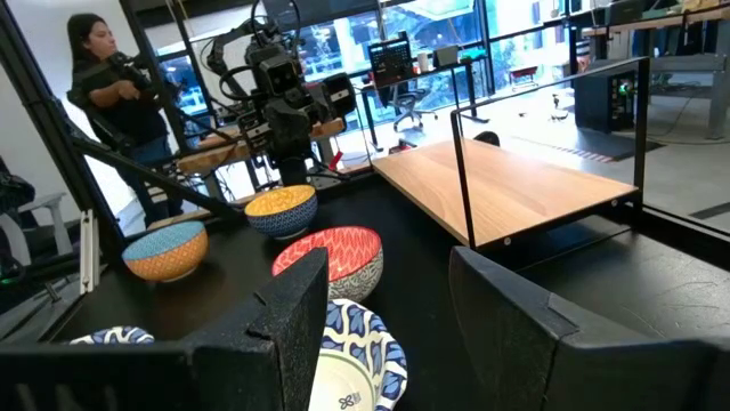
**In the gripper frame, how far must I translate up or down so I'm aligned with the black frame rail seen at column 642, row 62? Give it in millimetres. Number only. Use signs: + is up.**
+59

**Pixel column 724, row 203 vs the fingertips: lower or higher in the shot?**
higher

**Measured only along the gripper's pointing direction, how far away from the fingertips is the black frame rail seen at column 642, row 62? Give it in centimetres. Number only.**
28.2

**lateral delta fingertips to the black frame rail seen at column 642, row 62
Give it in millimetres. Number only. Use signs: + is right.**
+256

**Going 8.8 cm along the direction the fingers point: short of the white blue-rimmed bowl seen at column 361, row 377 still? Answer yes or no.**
yes

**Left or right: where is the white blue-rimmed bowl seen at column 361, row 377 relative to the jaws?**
left

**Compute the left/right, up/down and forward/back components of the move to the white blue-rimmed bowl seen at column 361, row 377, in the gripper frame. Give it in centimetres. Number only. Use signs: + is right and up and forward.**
[-1.3, -17.9, +13.3]

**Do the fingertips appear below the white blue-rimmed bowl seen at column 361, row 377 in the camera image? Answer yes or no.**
no

